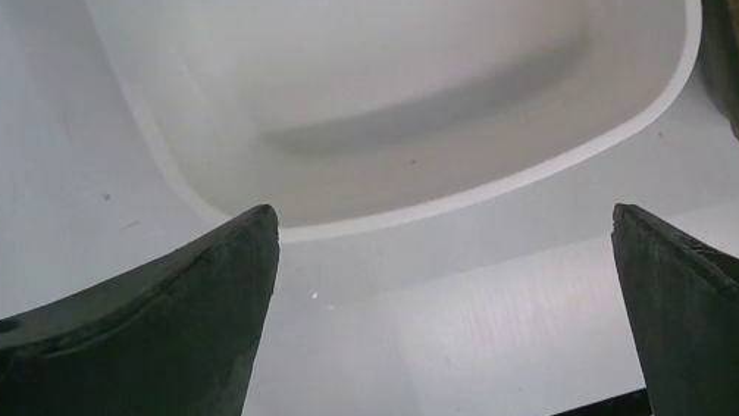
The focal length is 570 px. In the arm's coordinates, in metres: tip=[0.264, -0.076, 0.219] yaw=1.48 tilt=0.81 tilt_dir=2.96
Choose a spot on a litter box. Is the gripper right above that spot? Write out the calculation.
Litter box: at (345, 40)
Where the gripper would land: (419, 156)
Offset right in the image ≈ -0.042 m
Offset up in the image ≈ 0.069 m
Image right, in the arm's axes = (cos(yaw), sin(yaw)) = (cos(1.48), sin(1.48)) = (0.091, 0.996)
Image up, in the arm's axes = (-sin(yaw), cos(yaw)) = (-0.996, 0.091)
Move = offset right × image right + offset up × image up = -0.042 × (0.091, 0.996) + 0.069 × (-0.996, 0.091) = (-0.073, -0.036) m
New position = tip + move = (0.264, -0.076) + (-0.073, -0.036) = (0.191, -0.112) m
Distance to move = √((-0.073)² + (-0.036)²) = 0.081 m
Lined up (within 0.02 m)? 0.081 ≥ 0.02, so no
